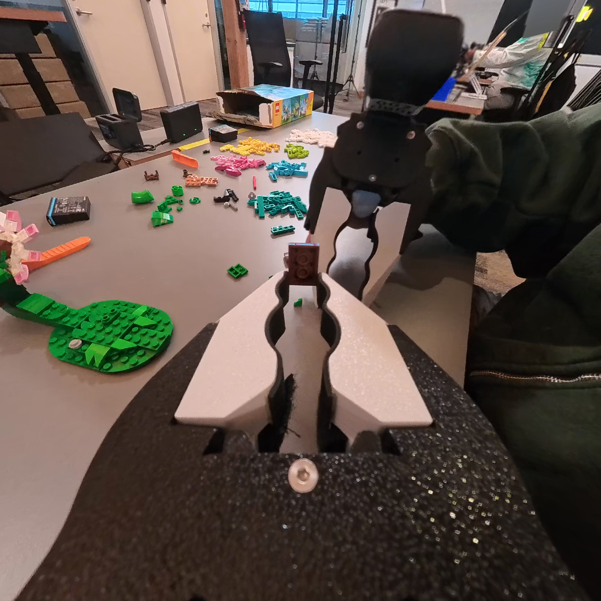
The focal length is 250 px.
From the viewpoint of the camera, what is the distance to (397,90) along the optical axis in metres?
0.146

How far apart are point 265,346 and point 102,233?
33.8 cm

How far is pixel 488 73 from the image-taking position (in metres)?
2.275

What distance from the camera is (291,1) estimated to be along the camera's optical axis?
16.222 ft

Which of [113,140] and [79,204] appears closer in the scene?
[79,204]

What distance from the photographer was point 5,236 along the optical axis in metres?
0.204

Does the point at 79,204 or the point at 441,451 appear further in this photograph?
the point at 79,204

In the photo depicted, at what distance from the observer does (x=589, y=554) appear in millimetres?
136

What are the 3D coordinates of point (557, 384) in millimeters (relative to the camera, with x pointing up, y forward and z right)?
(-60, 181, 184)

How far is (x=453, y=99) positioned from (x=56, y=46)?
156.96 inches

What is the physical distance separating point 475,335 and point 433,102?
1.851m

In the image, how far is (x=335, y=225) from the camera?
0.212 metres

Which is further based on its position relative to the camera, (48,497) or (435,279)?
(435,279)

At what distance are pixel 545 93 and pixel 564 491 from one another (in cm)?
372.1

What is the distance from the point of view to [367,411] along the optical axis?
0.214ft

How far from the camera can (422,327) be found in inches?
9.28

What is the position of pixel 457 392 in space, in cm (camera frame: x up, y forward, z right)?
(-2.6, 7.1, 4.4)
